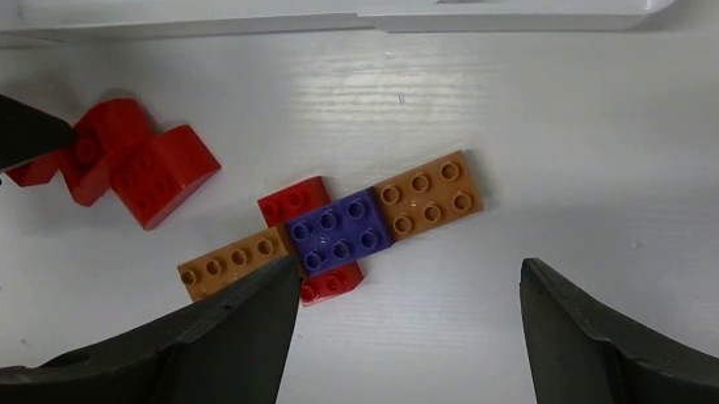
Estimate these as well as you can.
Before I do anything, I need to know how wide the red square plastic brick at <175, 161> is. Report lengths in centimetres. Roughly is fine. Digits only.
3
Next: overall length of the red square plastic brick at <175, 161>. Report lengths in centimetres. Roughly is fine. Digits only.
6
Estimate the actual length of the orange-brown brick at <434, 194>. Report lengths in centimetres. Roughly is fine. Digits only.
5
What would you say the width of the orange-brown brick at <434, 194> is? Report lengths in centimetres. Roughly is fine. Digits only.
3
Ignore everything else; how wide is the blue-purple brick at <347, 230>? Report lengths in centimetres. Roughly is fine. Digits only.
3
